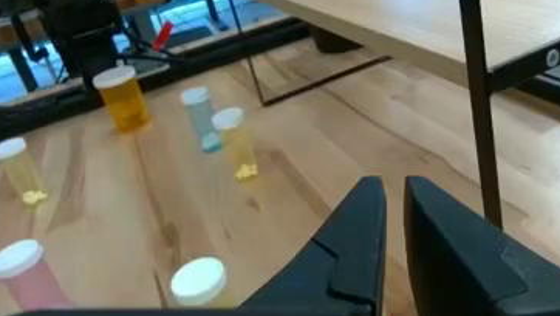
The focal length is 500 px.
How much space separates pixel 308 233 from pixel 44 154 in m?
0.37

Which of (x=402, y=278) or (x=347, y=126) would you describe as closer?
(x=402, y=278)

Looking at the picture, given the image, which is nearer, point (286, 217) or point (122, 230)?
point (286, 217)

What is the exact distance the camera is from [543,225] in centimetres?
30.1

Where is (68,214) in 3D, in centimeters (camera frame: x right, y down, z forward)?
(-17.7, 4.7, 46.4)

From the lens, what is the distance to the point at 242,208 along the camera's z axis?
1.323ft

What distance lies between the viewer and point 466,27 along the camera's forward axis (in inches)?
6.87

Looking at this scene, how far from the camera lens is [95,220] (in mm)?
443

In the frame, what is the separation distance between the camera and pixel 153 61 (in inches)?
28.48

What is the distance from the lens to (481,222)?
0.259 feet

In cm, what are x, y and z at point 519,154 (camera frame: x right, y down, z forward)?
(18.6, -0.2, 37.0)

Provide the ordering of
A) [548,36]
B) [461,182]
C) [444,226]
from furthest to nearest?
[461,182]
[548,36]
[444,226]

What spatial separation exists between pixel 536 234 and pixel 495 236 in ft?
0.85

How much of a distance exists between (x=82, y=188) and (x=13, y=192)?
0.265 ft

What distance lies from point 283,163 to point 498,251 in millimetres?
381

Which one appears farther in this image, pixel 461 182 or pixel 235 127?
pixel 235 127

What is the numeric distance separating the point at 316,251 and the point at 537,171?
329mm

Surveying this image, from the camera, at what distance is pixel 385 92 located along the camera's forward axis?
1.709ft

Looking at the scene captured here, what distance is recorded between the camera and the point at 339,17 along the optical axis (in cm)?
28.4

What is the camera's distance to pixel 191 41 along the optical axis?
32.29 inches

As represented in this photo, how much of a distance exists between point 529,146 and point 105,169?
39.3 cm

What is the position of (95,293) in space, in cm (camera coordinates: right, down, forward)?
(-12.0, 8.9, 36.3)

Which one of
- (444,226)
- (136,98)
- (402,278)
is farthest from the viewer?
(136,98)
